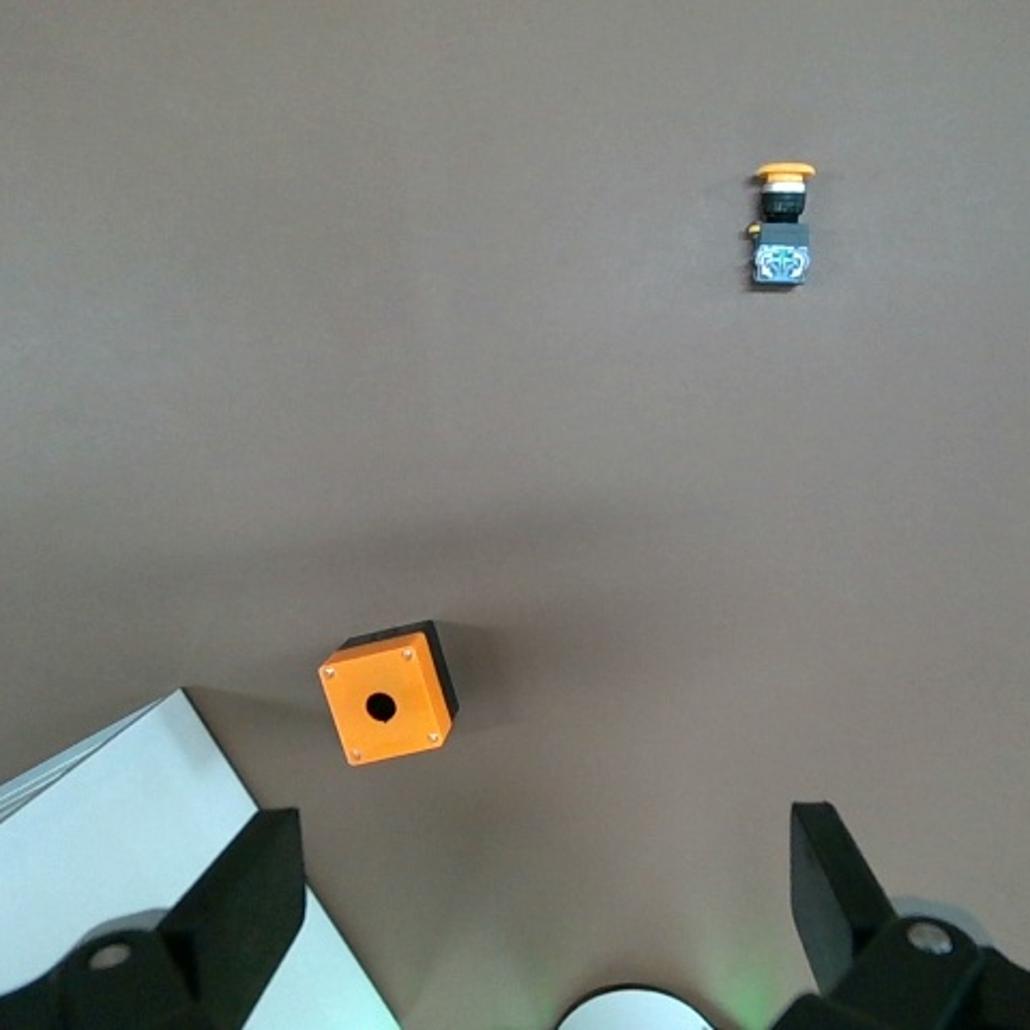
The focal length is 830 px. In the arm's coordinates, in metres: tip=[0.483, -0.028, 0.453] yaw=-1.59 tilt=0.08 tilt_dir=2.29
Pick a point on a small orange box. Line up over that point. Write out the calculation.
Small orange box: pixel (389, 687)
Spot straight below the gripper: (615, 495)
Error right in the image ≈ -0.158 m
Error up in the image ≈ -0.125 m
Image right, in the arm's axes = (cos(yaw), sin(yaw)) = (cos(-1.59), sin(-1.59)) = (-0.019, -1.000)
Image up, in the arm's axes = (-sin(yaw), cos(yaw)) = (1.000, -0.019)
Move = error right × image right + error up × image up = -0.158 × (-0.019, -1.000) + (-0.125) × (1.000, -0.019) = (-0.122, 0.160) m
New position = tip + move = (0.483, -0.028) + (-0.122, 0.160) = (0.361, 0.132) m
Length of the move = √((-0.122)² + 0.160²) = 0.201 m
Already lined up (within 0.02 m)? 0.201 ≥ 0.02, so no
